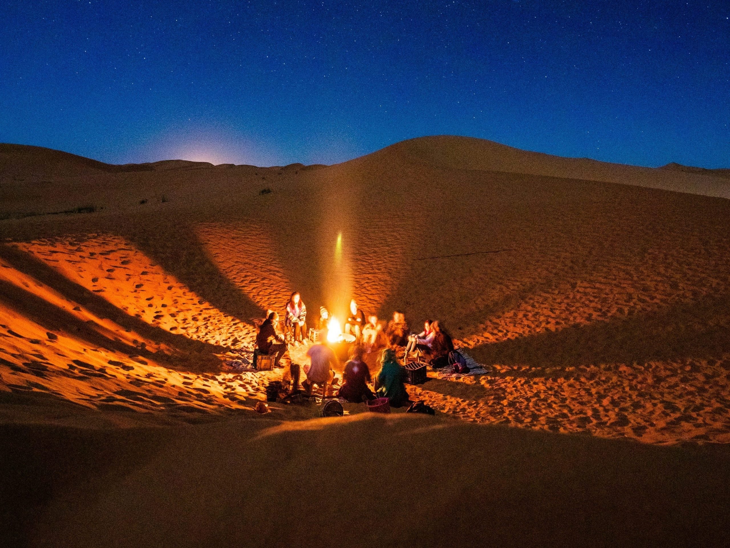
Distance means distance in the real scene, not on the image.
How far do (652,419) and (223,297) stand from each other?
9638 mm

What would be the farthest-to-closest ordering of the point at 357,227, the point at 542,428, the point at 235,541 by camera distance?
the point at 357,227, the point at 542,428, the point at 235,541

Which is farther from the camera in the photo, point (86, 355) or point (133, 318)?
point (133, 318)

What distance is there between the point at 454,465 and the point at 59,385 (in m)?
4.15

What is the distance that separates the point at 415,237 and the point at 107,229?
10.5 m

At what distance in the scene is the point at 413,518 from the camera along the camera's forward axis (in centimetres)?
223

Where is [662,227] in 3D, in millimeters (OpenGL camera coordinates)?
(9406, 1484, -12812)

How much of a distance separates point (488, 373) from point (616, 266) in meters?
5.90

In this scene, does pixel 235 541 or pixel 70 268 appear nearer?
pixel 235 541

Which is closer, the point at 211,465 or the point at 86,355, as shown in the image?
the point at 211,465

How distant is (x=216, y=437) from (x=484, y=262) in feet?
35.5

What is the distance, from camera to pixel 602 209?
1514 cm

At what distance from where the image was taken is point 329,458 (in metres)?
2.83

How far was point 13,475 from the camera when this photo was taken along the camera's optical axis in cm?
241

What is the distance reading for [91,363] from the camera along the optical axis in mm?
5672

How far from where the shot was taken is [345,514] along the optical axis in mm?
2295

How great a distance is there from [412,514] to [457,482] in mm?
384

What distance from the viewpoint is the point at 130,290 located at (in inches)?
395

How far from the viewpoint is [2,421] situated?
8.72ft

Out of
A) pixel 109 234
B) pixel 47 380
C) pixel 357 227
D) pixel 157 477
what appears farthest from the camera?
pixel 357 227

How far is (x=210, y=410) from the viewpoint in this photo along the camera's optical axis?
4934 millimetres

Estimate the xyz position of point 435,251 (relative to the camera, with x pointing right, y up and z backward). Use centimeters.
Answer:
(243, 78, -1405)

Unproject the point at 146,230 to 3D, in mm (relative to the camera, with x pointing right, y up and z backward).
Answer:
(-7513, 1497, -13938)
